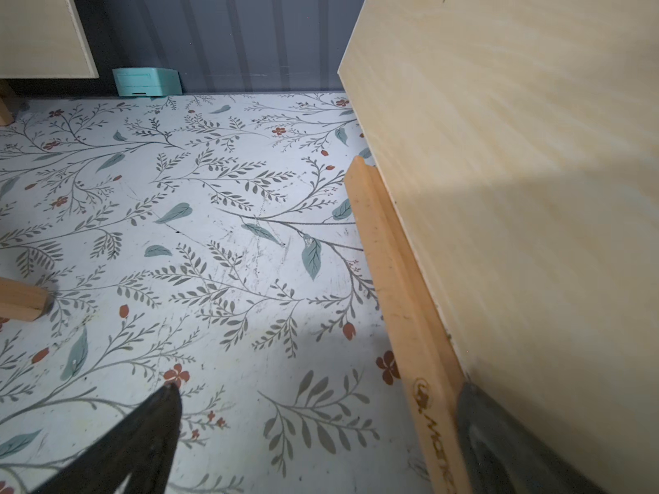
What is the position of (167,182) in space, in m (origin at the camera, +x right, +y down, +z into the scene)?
(-0.157, -0.058, 0.263)

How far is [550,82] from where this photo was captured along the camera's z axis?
8.2cm

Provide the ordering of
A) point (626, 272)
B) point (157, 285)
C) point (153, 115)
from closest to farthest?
1. point (626, 272)
2. point (157, 285)
3. point (153, 115)

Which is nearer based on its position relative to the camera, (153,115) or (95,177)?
(95,177)

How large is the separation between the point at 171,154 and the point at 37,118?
0.209 metres

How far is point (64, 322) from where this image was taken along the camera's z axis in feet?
0.599

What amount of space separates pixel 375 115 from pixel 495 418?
0.165 m

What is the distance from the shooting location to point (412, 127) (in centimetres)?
14.5

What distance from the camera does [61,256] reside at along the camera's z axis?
0.214m

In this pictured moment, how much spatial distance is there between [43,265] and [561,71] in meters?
0.322

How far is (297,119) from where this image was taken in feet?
1.074

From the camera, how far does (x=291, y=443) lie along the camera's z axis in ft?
0.480

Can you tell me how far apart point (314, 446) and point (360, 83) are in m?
0.226

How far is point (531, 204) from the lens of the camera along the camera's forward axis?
8.4cm

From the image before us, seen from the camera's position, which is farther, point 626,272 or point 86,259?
point 86,259

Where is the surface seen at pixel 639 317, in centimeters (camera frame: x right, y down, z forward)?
(6.8, 1.4, 6.3)

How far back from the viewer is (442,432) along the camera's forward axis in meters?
0.098

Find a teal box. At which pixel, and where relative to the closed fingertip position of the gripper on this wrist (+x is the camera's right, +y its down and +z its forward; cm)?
(147,82), offset (-23.1, -24.6, 24.8)
